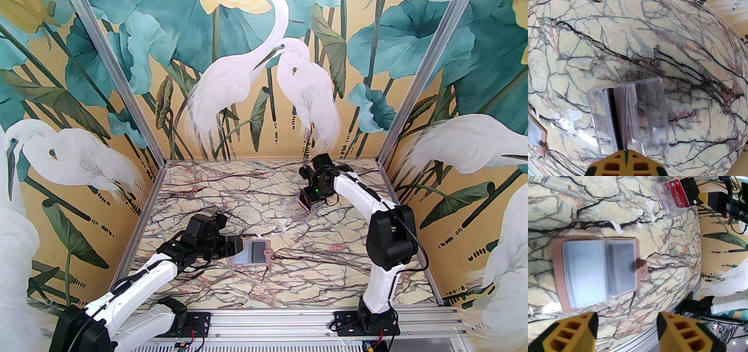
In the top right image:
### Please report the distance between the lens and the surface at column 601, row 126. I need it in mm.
200mm

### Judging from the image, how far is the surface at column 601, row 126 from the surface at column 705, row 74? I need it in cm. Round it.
22cm

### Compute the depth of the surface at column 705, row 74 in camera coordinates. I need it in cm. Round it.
19cm

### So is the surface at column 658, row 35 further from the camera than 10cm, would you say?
yep

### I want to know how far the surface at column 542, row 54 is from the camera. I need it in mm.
214mm

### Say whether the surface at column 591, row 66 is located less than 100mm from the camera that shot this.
nope

